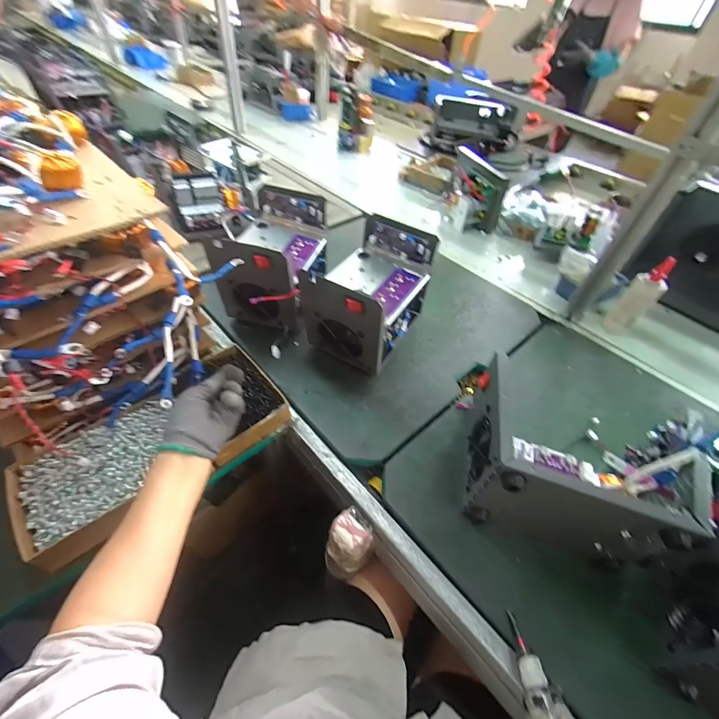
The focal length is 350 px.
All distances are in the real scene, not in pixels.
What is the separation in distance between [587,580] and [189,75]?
2.700 meters

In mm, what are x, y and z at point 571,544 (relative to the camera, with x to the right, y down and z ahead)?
(273, 237, 446)

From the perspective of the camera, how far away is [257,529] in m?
1.043

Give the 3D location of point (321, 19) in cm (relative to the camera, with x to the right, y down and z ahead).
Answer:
(-15.2, -134.6, 137.3)

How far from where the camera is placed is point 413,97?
201.2cm

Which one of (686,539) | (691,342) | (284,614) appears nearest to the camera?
(686,539)

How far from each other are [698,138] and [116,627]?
3.008 feet

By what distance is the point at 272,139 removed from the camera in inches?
57.41

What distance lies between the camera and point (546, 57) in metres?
1.648

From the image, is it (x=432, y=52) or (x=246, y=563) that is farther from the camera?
(x=432, y=52)

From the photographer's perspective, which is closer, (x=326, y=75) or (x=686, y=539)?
(x=686, y=539)

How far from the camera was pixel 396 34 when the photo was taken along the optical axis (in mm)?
2025

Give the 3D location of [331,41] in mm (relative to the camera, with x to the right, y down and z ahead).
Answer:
(-116, -1300, 1417)

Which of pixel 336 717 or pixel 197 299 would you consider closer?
pixel 336 717

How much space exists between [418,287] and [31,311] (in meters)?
0.546

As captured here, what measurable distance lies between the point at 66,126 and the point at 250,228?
0.297m

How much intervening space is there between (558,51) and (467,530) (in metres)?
2.394

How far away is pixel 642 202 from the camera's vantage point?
1.926ft

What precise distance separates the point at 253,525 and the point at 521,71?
2.400 meters

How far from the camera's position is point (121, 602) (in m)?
0.329

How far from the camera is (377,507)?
19.24 inches

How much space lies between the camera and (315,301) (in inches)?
21.61

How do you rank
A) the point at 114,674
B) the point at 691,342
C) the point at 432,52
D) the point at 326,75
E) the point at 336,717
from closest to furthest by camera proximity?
the point at 114,674, the point at 336,717, the point at 691,342, the point at 326,75, the point at 432,52
